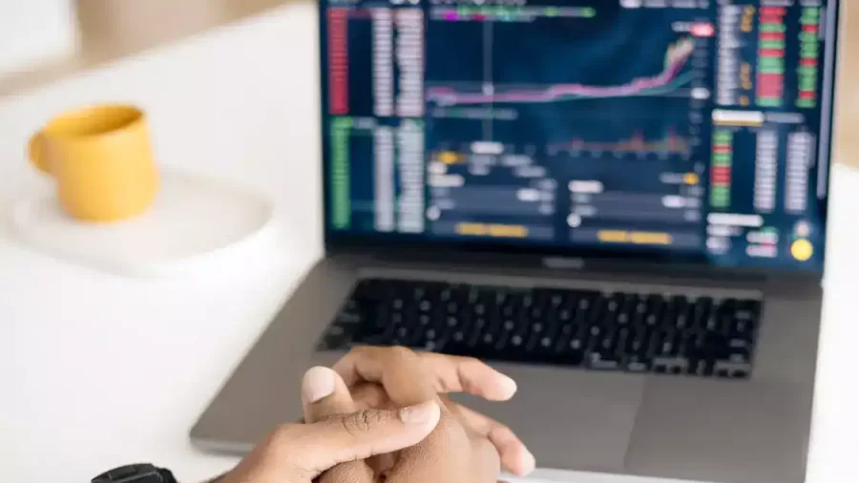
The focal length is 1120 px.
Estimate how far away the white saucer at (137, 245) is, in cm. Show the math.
Endpoints: (11, 237), (272, 214)
Actual size ≈ 29.2 cm
Apparent size = sqrt((272 - 11)^2 + (237 - 214)^2) = 262 px
Distance = focal length * actual size / apparent size = 1120 * 29.2 / 262 = 124.8 cm
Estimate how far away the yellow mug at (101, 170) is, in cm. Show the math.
Endpoints: (29, 160), (155, 160)
Actual size ≈ 14.1 cm
Apparent size = 155 - 29 = 126 px
Distance = focal length * actual size / apparent size = 1120 * 14.1 / 126 = 125.3 cm
